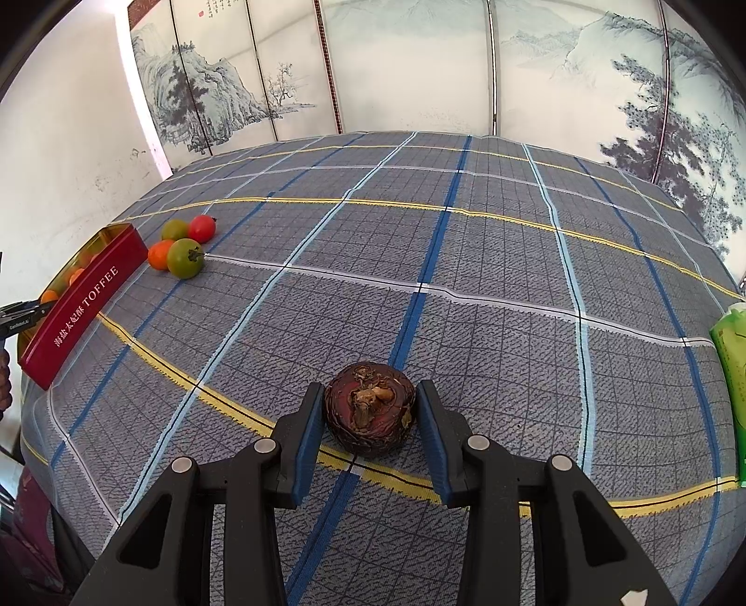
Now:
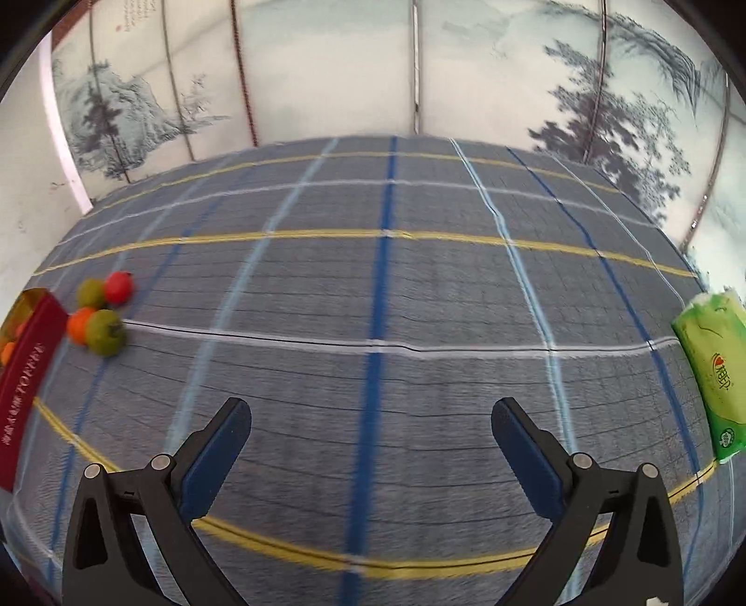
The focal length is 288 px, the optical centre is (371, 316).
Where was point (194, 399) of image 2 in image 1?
[255, 312]
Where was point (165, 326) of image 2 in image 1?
[242, 259]
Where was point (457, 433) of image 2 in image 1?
[480, 366]
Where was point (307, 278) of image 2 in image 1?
[373, 234]
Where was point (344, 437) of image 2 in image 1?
[380, 353]
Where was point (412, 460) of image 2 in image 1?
[434, 380]
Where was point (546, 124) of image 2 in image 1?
[616, 140]
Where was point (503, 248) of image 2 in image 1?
[551, 233]
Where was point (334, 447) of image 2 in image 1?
[368, 358]
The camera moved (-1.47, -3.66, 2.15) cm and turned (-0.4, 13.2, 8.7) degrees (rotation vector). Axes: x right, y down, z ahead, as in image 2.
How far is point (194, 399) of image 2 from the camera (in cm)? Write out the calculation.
Match in image 1: (255, 312)
Lens distortion: too large to triangulate
Depth by eye ≈ 13.6 cm
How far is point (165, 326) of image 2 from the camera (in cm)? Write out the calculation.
Match in image 1: (242, 259)
Lens distortion: too large to triangulate
Depth by eye ≈ 17.2 cm
